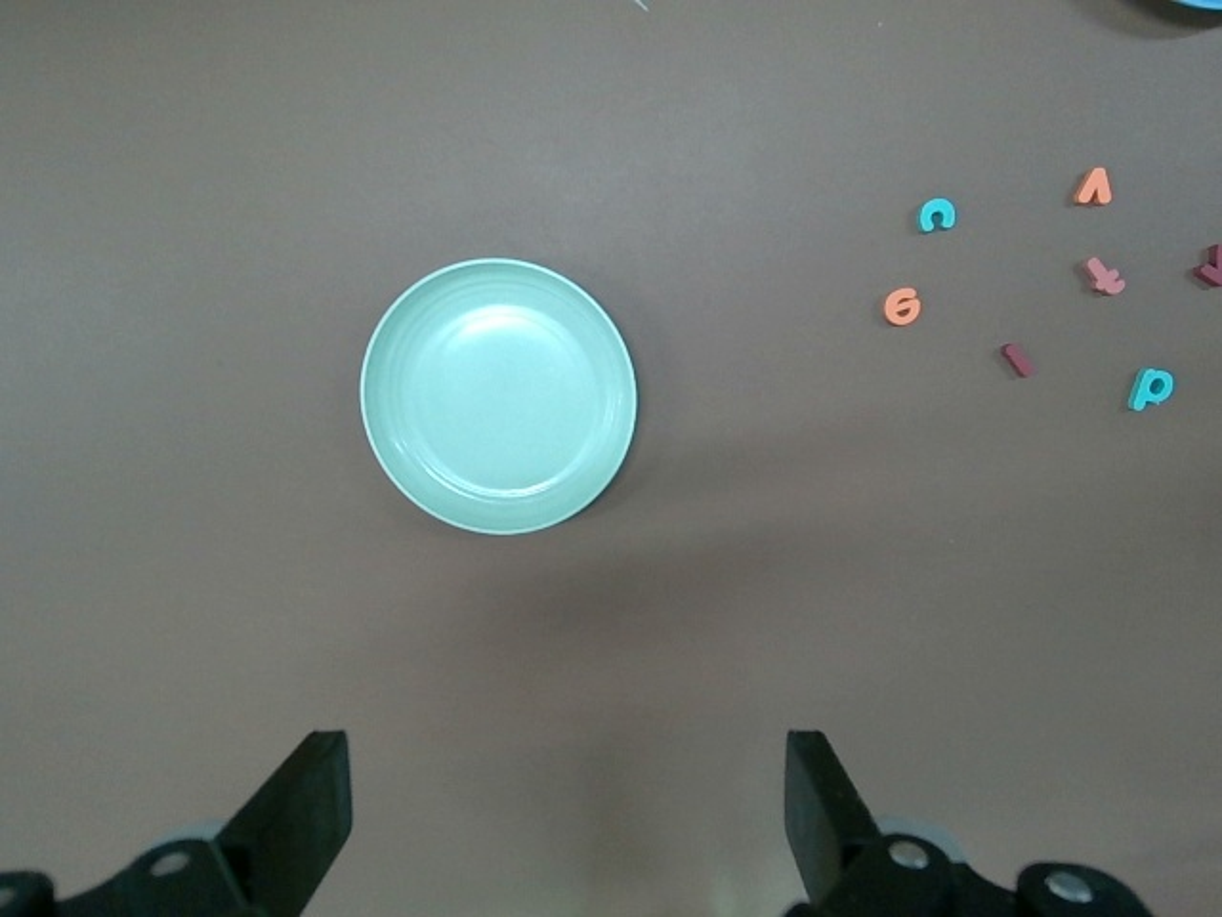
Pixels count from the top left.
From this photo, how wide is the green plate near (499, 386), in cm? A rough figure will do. I'd say 20 cm.
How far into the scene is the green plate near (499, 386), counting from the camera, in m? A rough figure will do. Its depth is about 0.54 m.
